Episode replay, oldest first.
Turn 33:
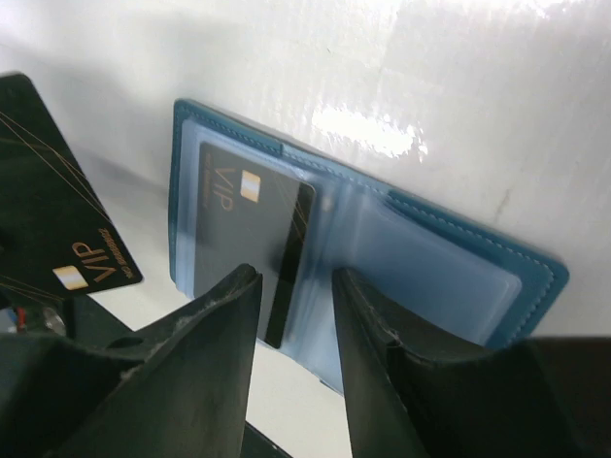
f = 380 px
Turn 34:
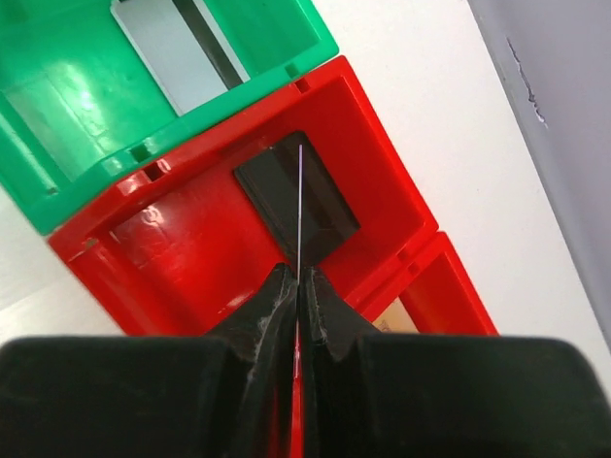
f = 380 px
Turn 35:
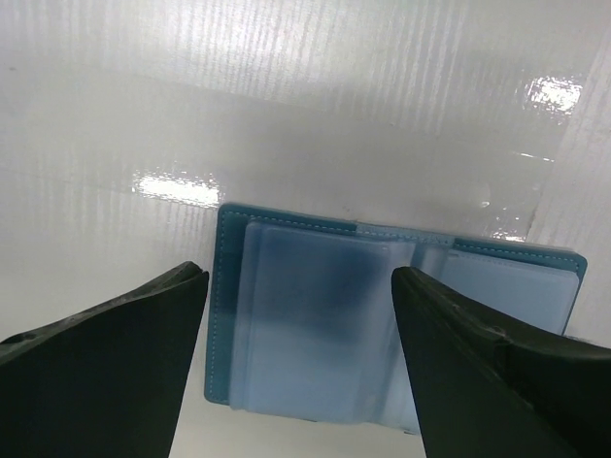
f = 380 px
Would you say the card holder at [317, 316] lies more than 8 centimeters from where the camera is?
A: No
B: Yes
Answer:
B: Yes
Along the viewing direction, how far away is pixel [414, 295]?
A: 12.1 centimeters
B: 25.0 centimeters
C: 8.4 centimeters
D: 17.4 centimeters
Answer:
A: 12.1 centimeters
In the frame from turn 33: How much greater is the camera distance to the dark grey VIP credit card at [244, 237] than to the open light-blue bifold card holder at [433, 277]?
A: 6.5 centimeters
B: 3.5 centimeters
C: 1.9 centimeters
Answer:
B: 3.5 centimeters
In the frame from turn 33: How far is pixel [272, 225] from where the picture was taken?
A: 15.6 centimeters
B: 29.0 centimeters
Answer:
A: 15.6 centimeters
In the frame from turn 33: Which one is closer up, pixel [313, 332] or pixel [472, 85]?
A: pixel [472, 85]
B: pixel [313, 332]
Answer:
A: pixel [472, 85]
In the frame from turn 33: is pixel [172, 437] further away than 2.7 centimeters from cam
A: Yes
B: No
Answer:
A: Yes
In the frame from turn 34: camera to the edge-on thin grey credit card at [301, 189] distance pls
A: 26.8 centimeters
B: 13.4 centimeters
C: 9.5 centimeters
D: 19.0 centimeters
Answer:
A: 26.8 centimeters
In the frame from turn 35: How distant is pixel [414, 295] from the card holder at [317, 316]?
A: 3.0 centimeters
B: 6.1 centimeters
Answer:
B: 6.1 centimeters
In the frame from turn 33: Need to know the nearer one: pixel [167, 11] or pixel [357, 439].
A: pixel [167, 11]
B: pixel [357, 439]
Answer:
B: pixel [357, 439]
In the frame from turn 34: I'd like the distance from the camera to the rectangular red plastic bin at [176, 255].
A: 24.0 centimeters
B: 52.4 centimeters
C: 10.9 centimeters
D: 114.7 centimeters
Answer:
A: 24.0 centimeters
